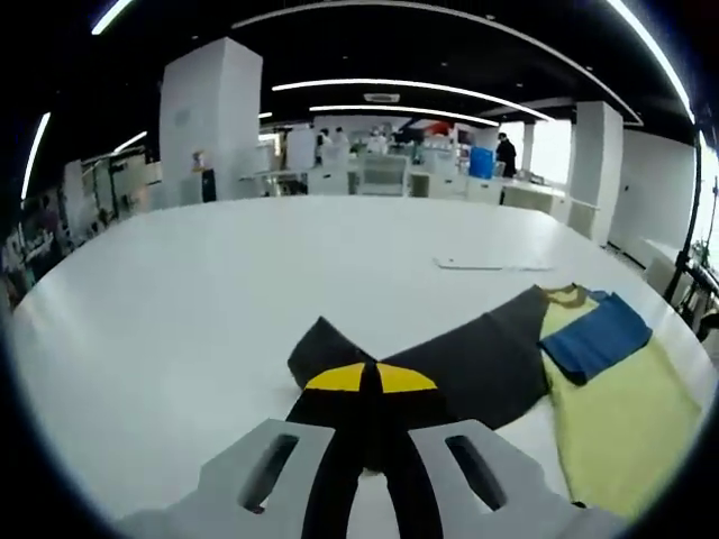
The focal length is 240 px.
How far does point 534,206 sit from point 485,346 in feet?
10.345

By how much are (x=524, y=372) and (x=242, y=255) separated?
1.692 feet

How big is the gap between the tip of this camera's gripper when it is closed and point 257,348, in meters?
0.172

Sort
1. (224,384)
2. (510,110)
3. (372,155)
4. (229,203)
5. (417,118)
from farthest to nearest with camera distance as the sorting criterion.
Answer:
(417,118) → (510,110) → (372,155) → (229,203) → (224,384)

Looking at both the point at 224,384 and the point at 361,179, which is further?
the point at 361,179

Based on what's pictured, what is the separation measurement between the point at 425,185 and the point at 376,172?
20.79 inches

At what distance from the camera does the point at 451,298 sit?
13.18 inches

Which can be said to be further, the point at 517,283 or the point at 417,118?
the point at 417,118

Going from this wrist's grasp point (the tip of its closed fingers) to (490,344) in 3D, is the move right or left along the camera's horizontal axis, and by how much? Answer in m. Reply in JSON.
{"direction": "right", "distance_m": 0.146}

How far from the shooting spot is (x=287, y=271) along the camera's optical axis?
1.291 ft

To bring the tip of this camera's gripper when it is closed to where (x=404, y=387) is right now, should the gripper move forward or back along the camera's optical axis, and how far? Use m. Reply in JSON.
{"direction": "back", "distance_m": 0.037}

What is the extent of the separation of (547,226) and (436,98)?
634.7 cm

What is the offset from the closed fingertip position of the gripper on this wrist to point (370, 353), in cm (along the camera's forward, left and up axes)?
(11.8, -0.3, -4.5)

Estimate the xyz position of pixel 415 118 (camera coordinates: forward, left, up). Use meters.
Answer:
(6.084, -1.358, 4.338)

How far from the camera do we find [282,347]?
242 millimetres

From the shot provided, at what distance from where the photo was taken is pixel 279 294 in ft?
1.085

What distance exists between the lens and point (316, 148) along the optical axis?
2.161 metres

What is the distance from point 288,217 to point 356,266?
14.66 inches

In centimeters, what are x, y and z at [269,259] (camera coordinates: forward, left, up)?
(43.0, 19.3, 0.8)

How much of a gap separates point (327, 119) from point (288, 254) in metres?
7.188

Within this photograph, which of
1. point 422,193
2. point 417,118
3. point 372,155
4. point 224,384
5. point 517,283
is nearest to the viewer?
point 224,384

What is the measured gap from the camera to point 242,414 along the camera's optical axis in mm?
160

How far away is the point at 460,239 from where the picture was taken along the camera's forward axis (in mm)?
547

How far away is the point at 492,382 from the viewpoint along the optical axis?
0.197 m

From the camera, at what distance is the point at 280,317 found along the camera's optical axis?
287 millimetres

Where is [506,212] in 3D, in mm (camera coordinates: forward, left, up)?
(850, -560, 210)

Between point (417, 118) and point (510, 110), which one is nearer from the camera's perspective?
point (510, 110)
